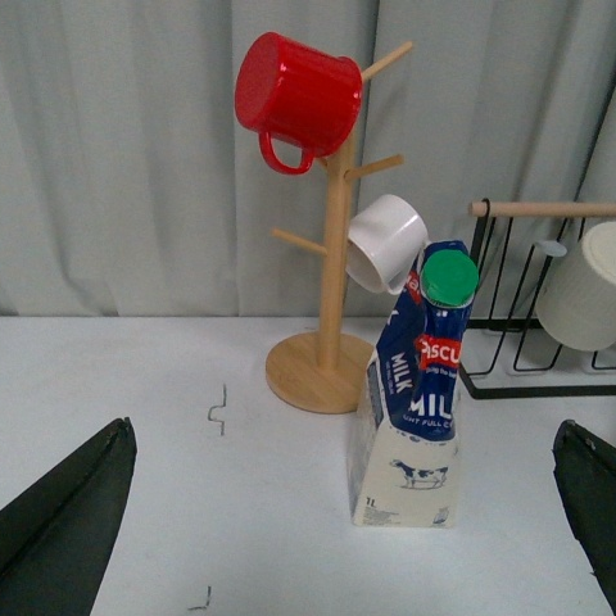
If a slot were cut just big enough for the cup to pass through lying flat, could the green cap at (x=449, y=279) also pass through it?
yes

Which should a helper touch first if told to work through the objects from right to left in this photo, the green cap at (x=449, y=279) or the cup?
the green cap

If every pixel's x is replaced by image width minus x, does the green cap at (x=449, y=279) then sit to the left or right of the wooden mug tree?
left

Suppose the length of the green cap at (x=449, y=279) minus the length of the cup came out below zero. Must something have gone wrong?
no

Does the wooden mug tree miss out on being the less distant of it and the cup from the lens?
yes

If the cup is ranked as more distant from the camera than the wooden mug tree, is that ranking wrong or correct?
wrong

